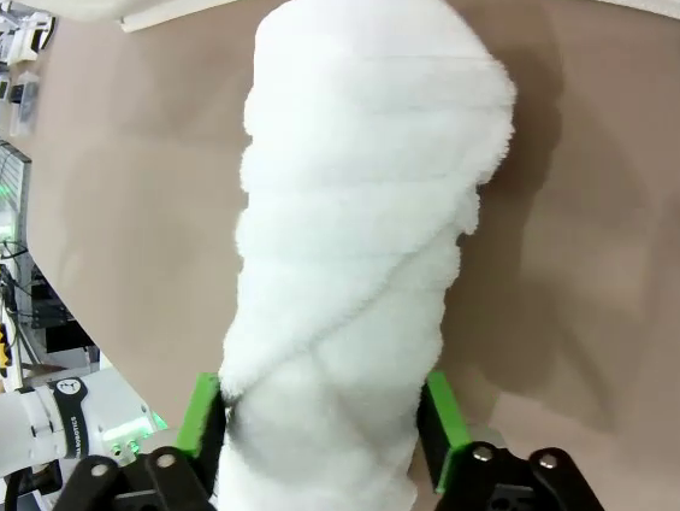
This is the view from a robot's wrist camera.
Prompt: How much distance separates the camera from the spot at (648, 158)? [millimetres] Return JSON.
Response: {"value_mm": 123}

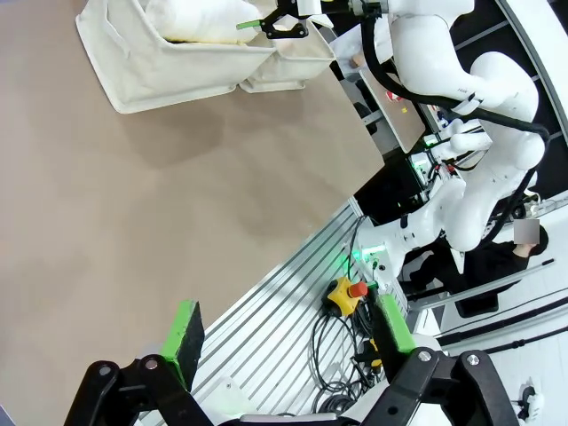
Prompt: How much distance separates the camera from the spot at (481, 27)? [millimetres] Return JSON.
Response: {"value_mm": 3180}

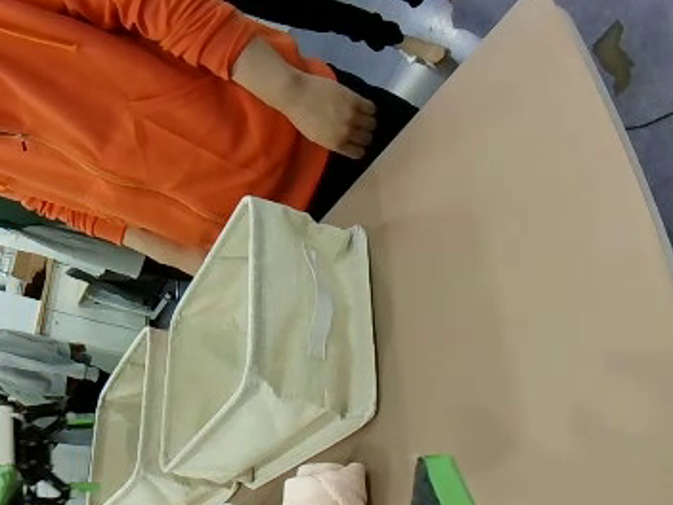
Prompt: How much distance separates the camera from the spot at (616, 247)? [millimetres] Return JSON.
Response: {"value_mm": 434}

